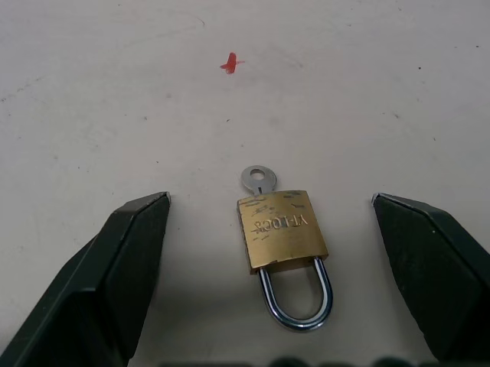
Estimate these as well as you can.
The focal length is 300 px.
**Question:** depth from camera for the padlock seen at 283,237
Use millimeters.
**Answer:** Around 89 mm.

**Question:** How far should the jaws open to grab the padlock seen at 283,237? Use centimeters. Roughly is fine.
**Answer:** Around 2 cm.

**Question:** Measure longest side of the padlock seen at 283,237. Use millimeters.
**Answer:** Around 54 mm.

